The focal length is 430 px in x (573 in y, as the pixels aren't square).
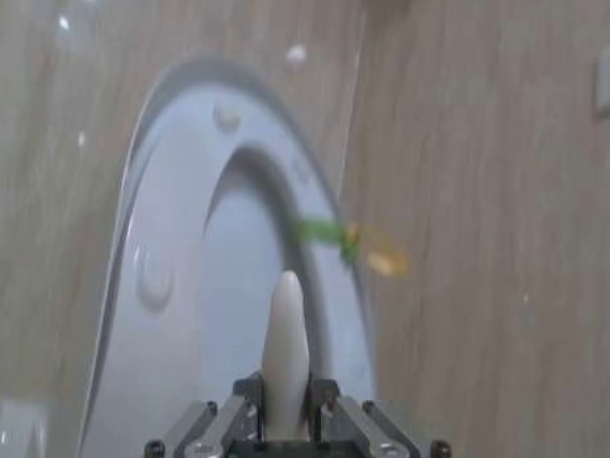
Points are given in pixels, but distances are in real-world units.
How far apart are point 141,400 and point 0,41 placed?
0.490 metres

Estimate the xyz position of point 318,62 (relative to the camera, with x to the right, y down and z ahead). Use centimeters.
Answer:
(2.9, -31.4, 109.6)

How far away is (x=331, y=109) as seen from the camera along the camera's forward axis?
1.112 meters

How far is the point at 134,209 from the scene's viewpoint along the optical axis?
39.6 centimetres

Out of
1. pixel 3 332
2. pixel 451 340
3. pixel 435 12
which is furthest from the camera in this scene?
pixel 435 12

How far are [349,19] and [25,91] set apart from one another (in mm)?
857

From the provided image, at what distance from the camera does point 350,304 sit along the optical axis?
0.607 meters

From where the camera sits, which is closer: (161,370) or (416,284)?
(161,370)

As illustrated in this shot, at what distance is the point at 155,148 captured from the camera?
446 mm

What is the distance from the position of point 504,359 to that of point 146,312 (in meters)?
0.654

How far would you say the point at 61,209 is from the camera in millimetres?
613

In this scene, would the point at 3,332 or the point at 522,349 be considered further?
the point at 522,349

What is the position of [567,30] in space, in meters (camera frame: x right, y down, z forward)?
(0.496, -0.282, 0.869)

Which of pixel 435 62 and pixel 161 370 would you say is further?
pixel 435 62

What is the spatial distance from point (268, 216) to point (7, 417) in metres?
0.367

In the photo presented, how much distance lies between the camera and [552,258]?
772mm

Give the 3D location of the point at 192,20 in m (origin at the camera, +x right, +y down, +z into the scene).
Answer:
(-0.224, -0.307, 0.832)

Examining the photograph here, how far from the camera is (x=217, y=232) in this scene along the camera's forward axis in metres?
0.536

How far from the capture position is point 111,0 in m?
0.714

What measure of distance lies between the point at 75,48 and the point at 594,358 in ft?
2.936

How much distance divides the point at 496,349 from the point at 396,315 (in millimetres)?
219

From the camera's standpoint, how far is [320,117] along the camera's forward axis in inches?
42.30

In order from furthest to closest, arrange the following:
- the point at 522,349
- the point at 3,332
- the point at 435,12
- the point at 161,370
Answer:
1. the point at 435,12
2. the point at 522,349
3. the point at 3,332
4. the point at 161,370
